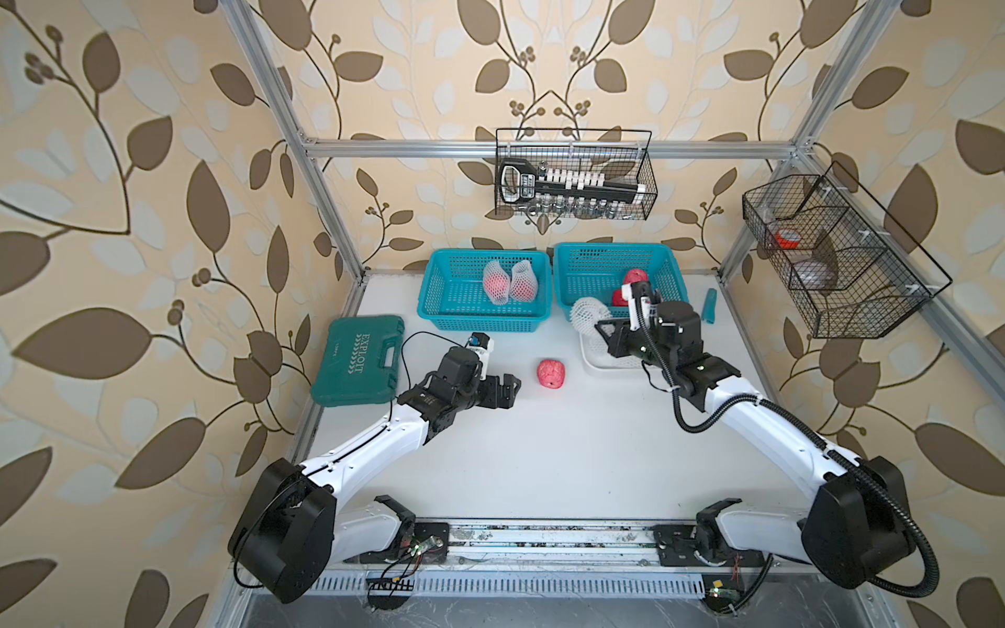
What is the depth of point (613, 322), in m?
0.752
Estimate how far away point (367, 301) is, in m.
1.184
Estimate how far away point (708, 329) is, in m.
1.090
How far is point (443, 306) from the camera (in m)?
1.134
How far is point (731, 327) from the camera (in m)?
1.096
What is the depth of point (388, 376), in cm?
94.0
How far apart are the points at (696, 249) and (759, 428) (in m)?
0.813
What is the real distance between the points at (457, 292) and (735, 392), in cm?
82.4
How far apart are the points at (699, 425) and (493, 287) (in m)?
0.685
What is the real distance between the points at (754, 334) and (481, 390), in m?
0.866
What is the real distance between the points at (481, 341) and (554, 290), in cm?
36.0
